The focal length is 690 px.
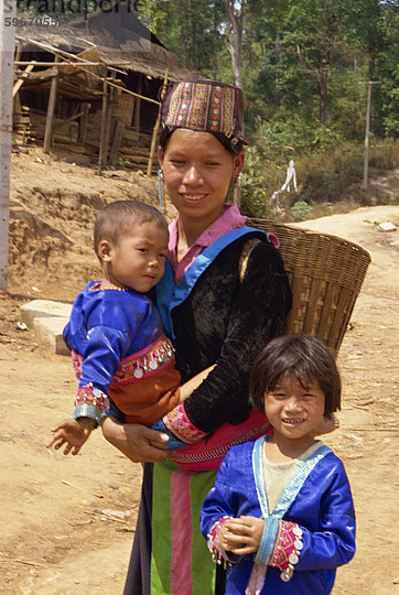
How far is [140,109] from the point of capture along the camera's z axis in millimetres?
20593

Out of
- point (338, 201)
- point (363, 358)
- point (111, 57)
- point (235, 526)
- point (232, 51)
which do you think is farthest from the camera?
point (338, 201)

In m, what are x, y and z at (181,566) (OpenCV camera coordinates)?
(-0.05, 0.79, 2.03)

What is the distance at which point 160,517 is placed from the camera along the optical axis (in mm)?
2084

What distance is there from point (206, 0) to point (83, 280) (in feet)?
97.8

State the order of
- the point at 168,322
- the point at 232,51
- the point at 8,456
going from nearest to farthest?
the point at 168,322 < the point at 8,456 < the point at 232,51

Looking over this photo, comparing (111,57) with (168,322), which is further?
(111,57)

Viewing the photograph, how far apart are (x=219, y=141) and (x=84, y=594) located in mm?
2402

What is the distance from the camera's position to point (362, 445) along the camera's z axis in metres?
5.74

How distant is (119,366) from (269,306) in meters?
0.44

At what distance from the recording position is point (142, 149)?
19.4 m

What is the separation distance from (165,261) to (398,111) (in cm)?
3644

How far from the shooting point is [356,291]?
2122mm

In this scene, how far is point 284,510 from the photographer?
1712 millimetres

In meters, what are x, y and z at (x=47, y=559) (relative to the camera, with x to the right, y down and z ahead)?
(-0.80, 1.37, 3.63)

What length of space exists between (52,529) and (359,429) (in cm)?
317

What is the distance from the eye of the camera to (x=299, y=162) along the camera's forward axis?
111 feet

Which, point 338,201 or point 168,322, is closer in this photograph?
point 168,322

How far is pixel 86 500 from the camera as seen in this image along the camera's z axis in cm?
435

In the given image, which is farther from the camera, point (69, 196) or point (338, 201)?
point (338, 201)

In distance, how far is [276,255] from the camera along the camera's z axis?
186cm

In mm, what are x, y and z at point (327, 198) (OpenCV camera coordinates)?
(6055, -4651, 32587)

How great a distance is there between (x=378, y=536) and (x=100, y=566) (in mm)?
1682
